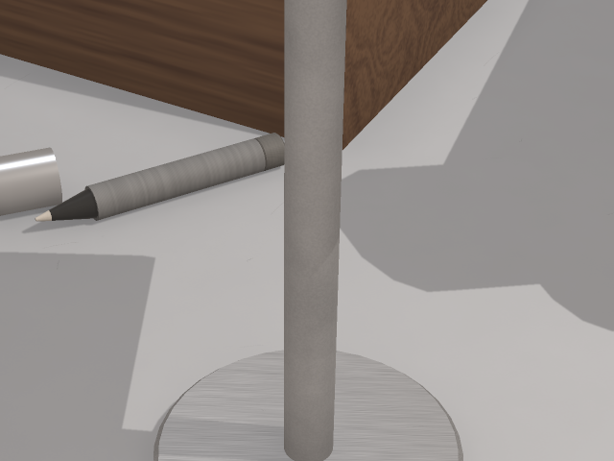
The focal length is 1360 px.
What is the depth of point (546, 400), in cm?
53.2
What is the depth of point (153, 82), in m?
0.711
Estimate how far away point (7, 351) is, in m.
0.552
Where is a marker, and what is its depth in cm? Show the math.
Pixel: (171, 180)
Opposite edges: (155, 166), (165, 200)
Apparent span = √((165 - 155)² + (200 - 166)²) = 35 px
Real span ≈ 1.6 cm
Depth = focal length × real span / apparent span = 1360 × 1.6 / 35 = 62.2 cm
